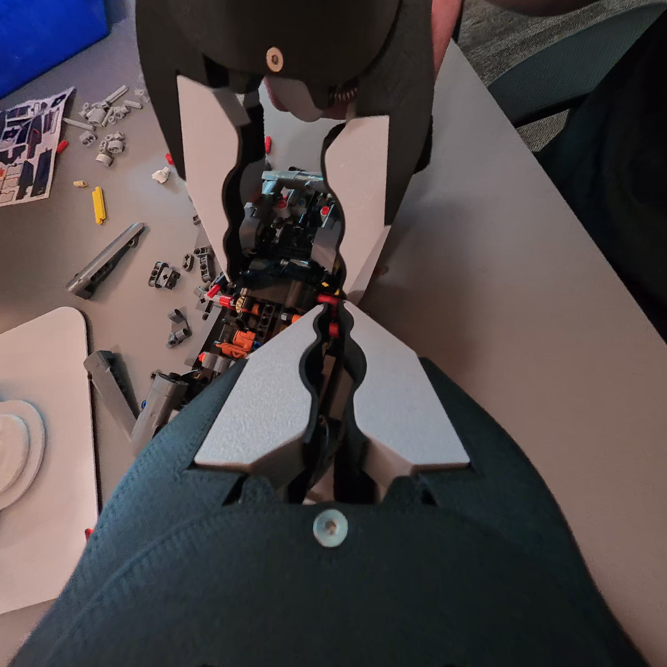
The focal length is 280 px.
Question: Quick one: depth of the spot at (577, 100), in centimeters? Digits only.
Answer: 33.7

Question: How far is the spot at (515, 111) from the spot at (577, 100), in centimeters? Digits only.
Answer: 6.7

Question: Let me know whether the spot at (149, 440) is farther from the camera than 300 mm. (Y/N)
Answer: N

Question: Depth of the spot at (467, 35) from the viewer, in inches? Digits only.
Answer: 45.3

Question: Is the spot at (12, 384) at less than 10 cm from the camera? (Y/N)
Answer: N

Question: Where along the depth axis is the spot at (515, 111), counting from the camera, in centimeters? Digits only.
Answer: 35.0

